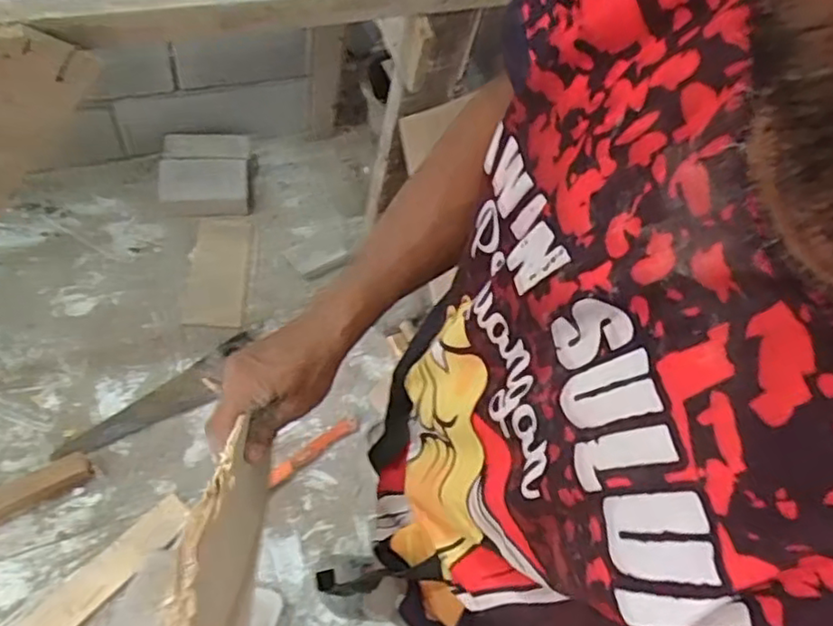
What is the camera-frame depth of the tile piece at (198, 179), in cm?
156.2
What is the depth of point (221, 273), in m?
1.492
